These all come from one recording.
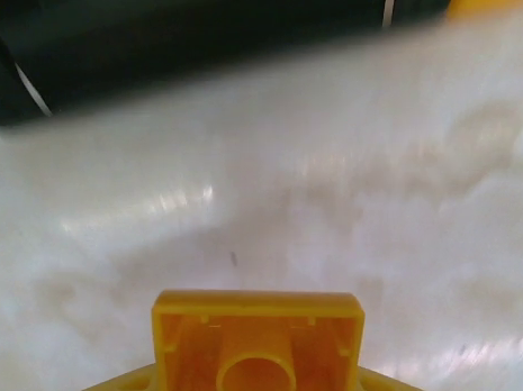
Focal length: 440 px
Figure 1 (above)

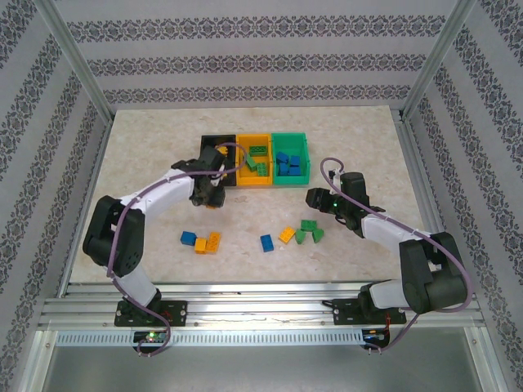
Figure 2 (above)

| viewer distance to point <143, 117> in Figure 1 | 14.6 cm |
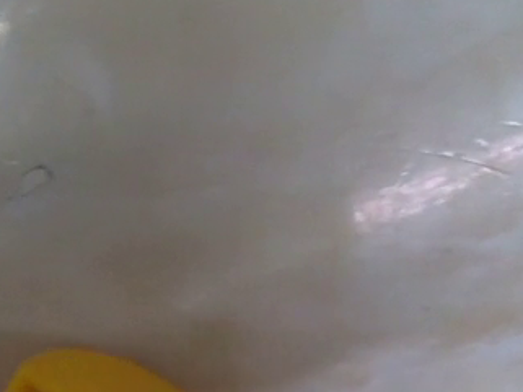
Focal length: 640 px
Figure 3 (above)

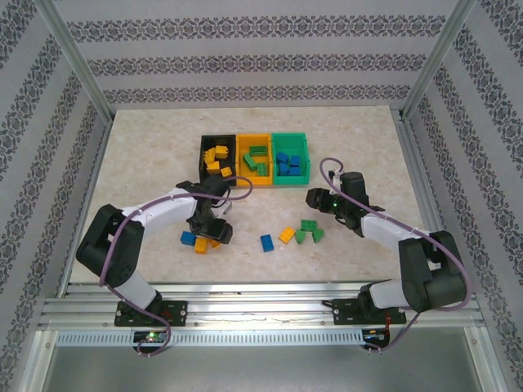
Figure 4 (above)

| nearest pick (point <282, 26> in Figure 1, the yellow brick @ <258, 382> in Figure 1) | the yellow brick @ <258, 382> in Figure 1 |
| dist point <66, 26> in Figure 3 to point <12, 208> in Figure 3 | 2.7 cm |
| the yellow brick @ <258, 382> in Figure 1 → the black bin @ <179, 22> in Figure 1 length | 8.2 cm |
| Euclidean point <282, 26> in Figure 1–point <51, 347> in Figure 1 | 13.1 cm |
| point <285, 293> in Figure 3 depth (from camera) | 10.6 cm |
